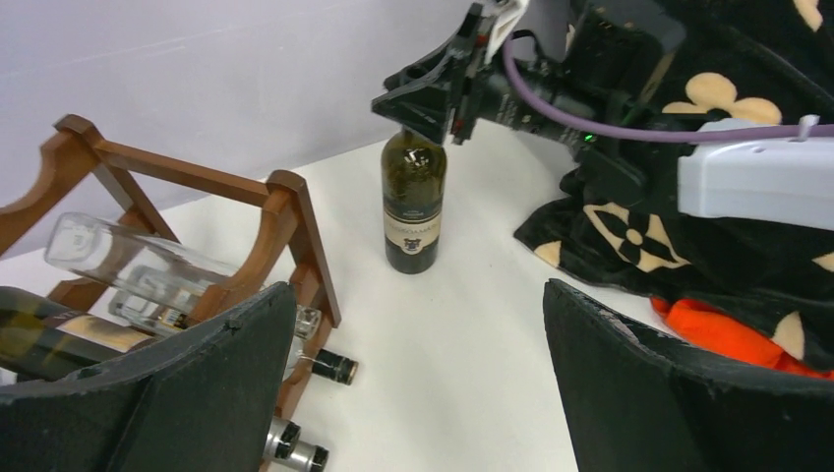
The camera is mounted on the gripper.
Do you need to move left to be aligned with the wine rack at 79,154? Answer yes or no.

yes

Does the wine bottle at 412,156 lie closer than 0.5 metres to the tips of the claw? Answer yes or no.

yes

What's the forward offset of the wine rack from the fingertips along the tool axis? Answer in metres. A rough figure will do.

0.21 metres ahead.

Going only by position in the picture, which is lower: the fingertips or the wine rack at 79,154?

The fingertips are lower in the picture.

